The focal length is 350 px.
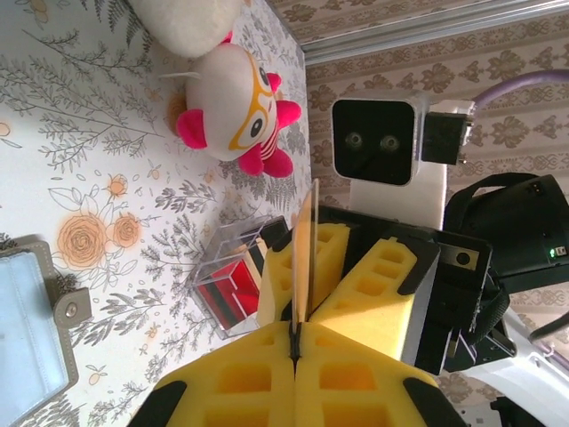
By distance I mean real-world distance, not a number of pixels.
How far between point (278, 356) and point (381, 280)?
67 mm

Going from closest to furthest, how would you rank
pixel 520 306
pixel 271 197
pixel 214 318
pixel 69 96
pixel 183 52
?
pixel 69 96 < pixel 183 52 < pixel 214 318 < pixel 271 197 < pixel 520 306

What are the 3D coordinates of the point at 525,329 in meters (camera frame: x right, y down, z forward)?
(0.214, 0.104, 0.308)

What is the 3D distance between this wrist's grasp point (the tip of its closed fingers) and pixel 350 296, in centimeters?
3.4

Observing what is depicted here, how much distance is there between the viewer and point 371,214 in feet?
0.65

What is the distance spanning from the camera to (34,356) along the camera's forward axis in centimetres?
21.0

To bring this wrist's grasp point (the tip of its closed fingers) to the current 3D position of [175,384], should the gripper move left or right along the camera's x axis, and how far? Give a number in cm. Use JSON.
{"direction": "left", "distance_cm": 2.2}

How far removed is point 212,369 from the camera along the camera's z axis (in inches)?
2.66

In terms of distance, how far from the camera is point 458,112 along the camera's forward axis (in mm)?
161

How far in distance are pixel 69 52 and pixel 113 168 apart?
90mm

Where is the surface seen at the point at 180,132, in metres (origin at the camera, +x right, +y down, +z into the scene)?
(-0.105, -0.080, 0.339)

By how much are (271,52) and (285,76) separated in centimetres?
7.3

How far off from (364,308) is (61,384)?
0.22m

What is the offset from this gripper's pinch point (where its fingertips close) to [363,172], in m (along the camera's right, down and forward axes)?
(0.037, -0.056, 0.083)

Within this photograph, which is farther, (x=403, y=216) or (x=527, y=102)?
(x=527, y=102)

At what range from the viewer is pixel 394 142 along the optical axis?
0.16 meters

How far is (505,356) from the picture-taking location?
273 mm

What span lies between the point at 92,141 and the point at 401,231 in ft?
0.78

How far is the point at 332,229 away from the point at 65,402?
22.6 cm

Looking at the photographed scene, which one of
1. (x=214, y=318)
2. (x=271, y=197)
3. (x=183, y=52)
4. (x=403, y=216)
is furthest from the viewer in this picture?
(x=271, y=197)

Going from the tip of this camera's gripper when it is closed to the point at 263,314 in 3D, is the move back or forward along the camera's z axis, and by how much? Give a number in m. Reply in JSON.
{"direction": "forward", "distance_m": 0.042}

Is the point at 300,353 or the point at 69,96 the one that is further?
the point at 69,96

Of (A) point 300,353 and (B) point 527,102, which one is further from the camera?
(B) point 527,102

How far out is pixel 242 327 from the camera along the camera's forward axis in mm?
437

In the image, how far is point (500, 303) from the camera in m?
0.24

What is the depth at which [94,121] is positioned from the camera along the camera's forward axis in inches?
10.63

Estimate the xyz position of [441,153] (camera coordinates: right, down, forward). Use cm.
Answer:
(7.1, -2.8, 15.9)
